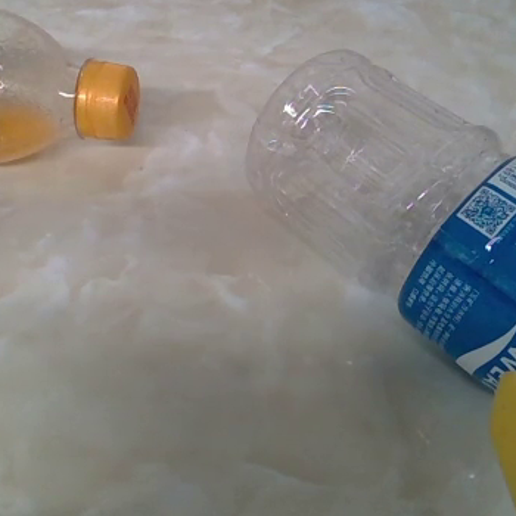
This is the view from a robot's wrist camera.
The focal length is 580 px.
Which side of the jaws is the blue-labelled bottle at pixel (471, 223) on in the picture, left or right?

right

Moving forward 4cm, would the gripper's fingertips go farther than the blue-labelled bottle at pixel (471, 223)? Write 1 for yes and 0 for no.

0

